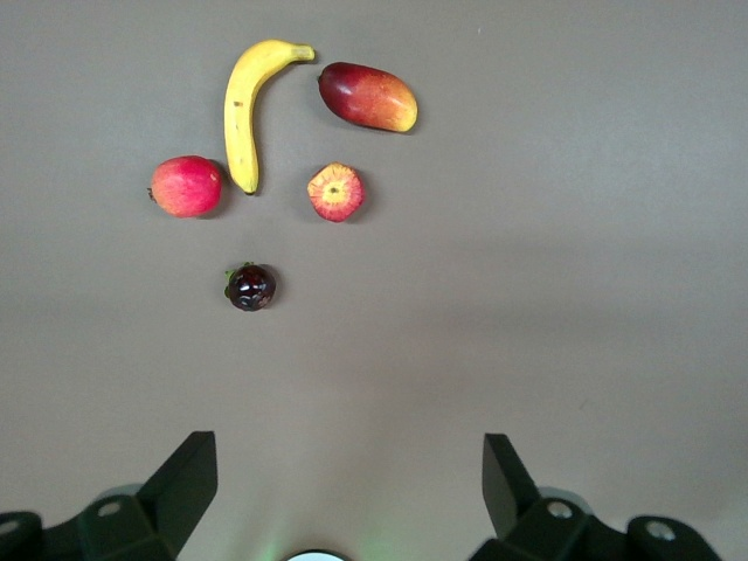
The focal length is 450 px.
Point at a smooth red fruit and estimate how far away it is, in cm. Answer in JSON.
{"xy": [367, 96], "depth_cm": 51.6}
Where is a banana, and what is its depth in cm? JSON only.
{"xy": [271, 55], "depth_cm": 52.8}
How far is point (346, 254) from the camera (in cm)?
61.1
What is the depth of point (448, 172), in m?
0.588
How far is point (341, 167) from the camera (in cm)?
52.9
